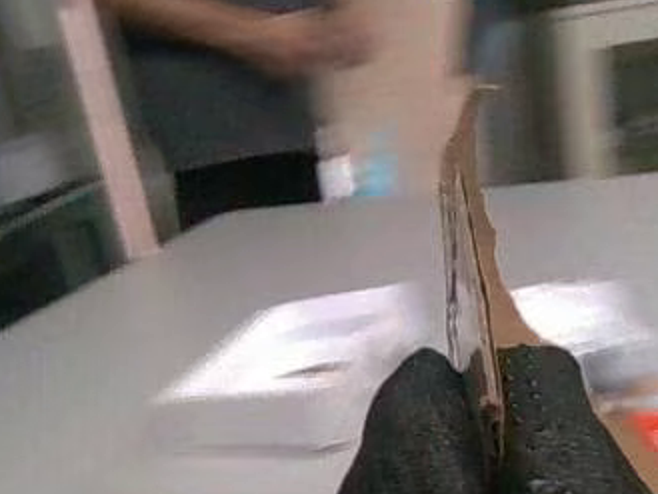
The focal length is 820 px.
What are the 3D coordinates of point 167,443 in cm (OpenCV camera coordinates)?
(-8.5, 10.3, 42.6)

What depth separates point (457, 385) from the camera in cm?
8.3

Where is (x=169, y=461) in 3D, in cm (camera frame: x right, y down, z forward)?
(-8.3, 11.1, 42.0)

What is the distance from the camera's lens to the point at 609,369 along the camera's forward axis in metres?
0.377

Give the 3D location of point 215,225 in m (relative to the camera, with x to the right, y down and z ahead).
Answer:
(-0.124, -0.022, 0.913)

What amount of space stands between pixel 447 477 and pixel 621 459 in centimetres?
1.7

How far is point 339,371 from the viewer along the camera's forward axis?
422 mm

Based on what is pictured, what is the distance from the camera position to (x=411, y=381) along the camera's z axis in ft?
0.264

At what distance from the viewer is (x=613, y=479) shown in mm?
64

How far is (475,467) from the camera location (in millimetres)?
68

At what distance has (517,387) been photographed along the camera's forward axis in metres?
0.077

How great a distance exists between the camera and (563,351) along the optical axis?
0.278 ft

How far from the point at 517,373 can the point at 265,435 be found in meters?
0.328

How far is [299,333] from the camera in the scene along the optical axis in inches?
19.31
